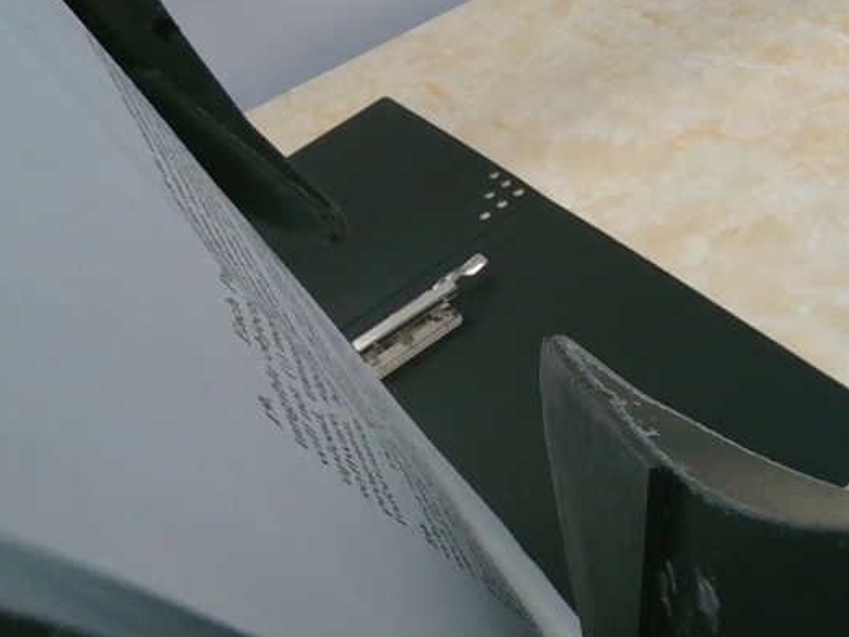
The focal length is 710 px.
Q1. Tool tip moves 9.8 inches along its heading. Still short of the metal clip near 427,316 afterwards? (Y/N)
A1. N

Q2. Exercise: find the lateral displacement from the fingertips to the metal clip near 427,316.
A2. Right 0.2 inches

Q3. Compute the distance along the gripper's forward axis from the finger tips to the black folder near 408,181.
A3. 12.5 inches

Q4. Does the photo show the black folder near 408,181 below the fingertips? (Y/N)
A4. N

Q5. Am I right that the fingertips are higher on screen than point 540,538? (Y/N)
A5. Y

